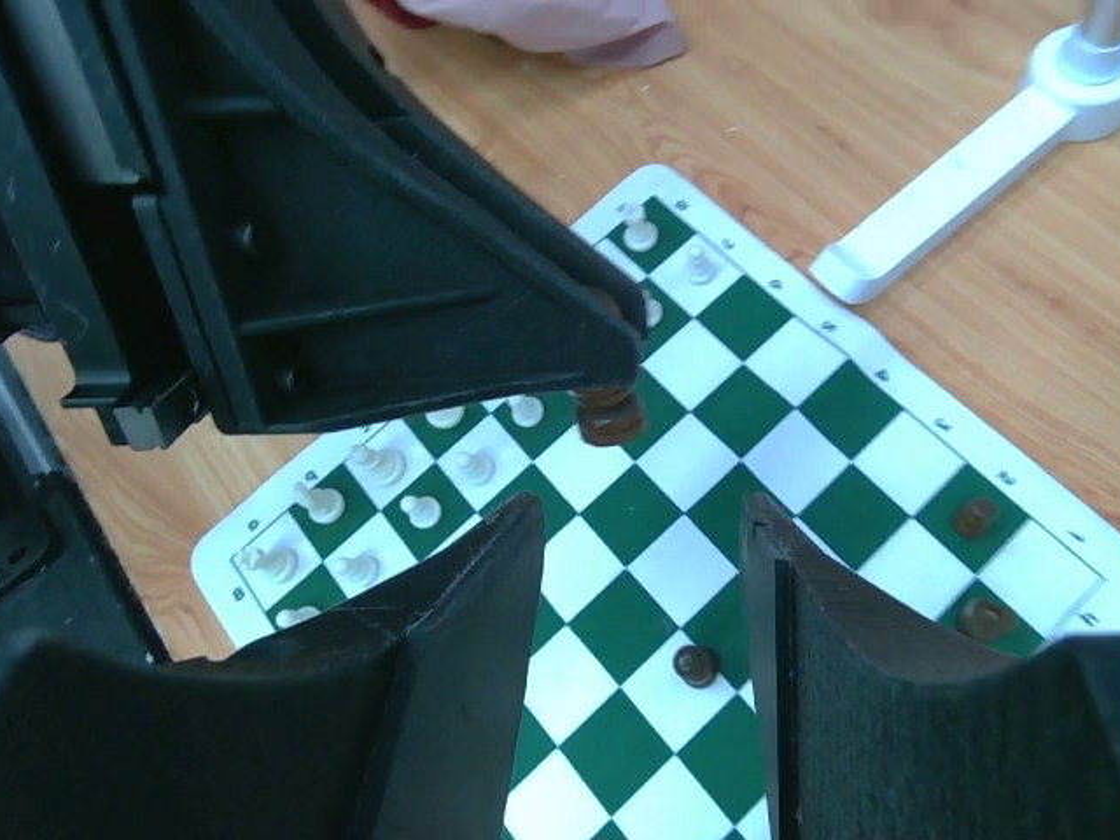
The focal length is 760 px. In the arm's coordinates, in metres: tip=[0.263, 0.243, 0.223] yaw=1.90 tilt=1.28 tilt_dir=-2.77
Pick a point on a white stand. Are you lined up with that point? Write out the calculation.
White stand: pixel (1071, 105)
Going straight down, the gripper lands at: (710, 643)
Error right in the picture ≈ 0.192 m
Error up in the picture ≈ 0.259 m
Picture right, in the arm's axes = (cos(yaw), sin(yaw)) = (cos(1.90), sin(1.90)) = (-0.323, 0.946)
Picture up, in the arm's axes = (-sin(yaw), cos(yaw)) = (-0.946, -0.323)
Move = error right × picture right + error up × picture up = 0.192 × (-0.323, 0.946) + 0.259 × (-0.946, -0.323) = (-0.307, 0.098) m
Target = tip + move = (0.263, 0.243) + (-0.307, 0.098) = (-0.044, 0.341) m
Length of the move = √((-0.307)² + 0.098²) = 0.322 m
Lined up (within 0.02 m)? 0.322 ≥ 0.02, so no
